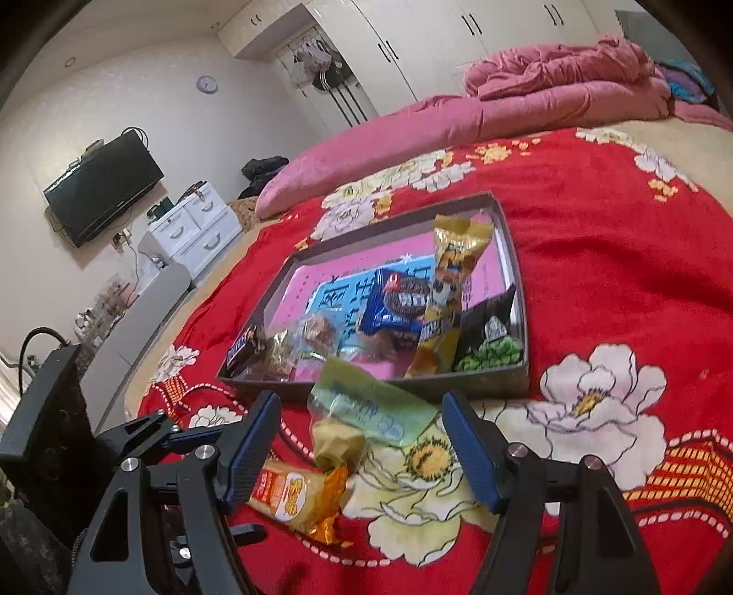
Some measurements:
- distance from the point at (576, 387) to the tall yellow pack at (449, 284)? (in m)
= 0.099
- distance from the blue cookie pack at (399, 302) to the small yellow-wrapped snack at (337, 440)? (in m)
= 0.105
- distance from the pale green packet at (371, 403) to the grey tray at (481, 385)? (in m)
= 0.073
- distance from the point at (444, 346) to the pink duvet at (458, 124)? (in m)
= 0.602
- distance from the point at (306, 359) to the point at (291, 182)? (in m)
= 0.719
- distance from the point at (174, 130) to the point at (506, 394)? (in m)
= 2.556
